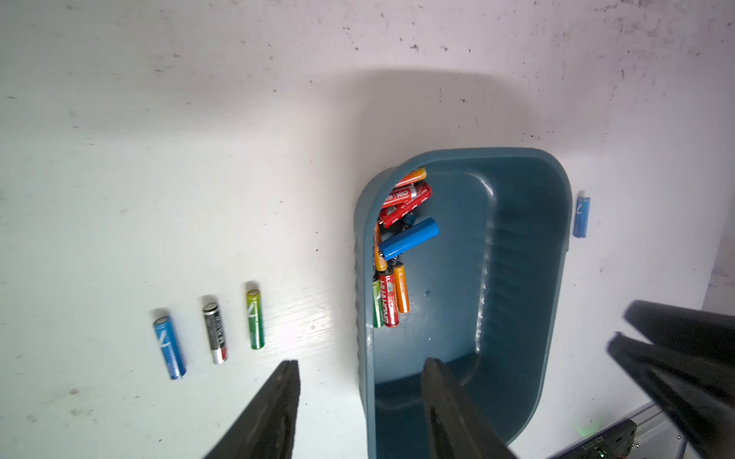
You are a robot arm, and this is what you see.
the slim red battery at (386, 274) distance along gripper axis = 0.111 metres
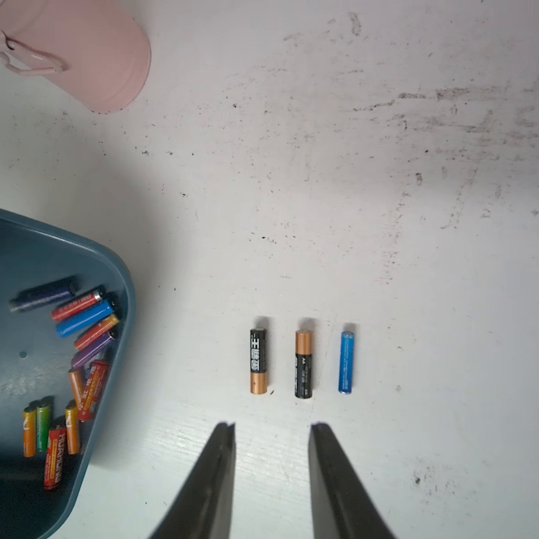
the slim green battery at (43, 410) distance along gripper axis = 0.136 metres
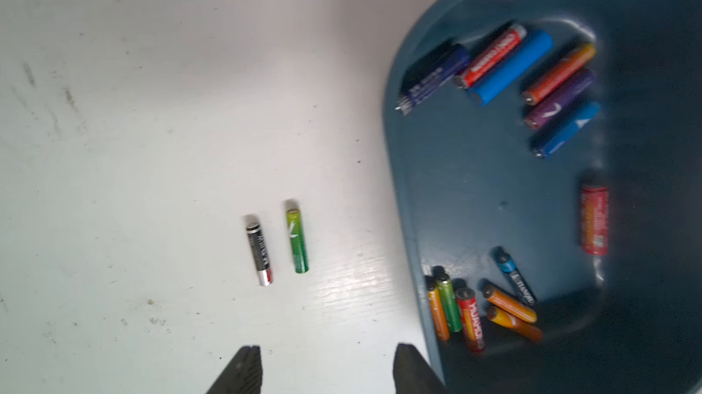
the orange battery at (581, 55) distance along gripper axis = 0.127 metres
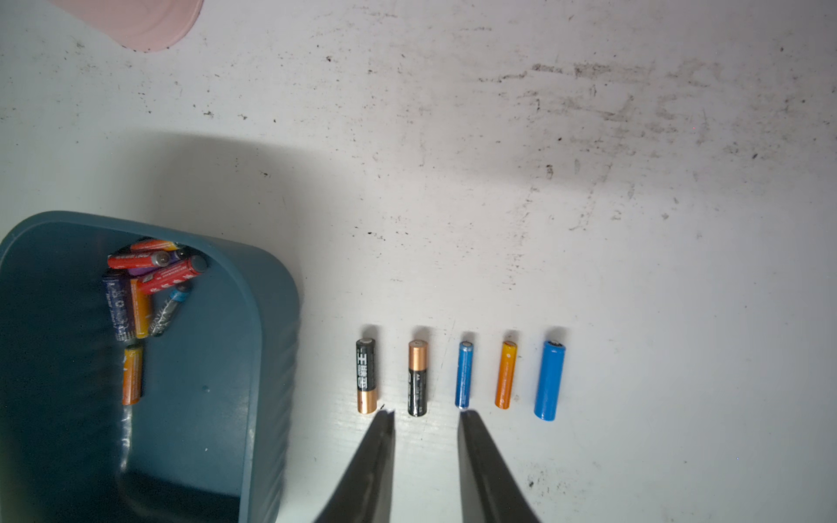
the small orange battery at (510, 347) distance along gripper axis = 0.094 metres
